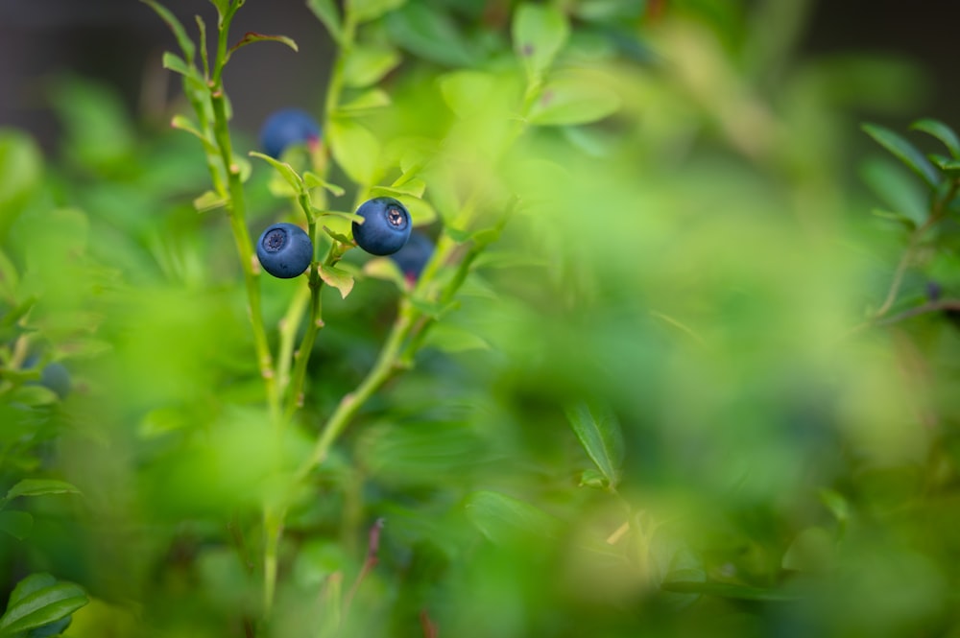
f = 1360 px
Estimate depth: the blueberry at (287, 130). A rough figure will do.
23 cm.
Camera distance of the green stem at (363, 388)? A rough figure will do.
20 cm.
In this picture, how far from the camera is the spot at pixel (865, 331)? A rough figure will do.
22 cm.
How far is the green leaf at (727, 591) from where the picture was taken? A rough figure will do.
17 cm.
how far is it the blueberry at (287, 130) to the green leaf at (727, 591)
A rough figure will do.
11 cm.
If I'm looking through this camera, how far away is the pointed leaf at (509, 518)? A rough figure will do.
18 cm.
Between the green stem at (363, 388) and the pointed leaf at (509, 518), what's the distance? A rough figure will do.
3 cm.
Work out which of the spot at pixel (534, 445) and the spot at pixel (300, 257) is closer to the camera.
The spot at pixel (300, 257).
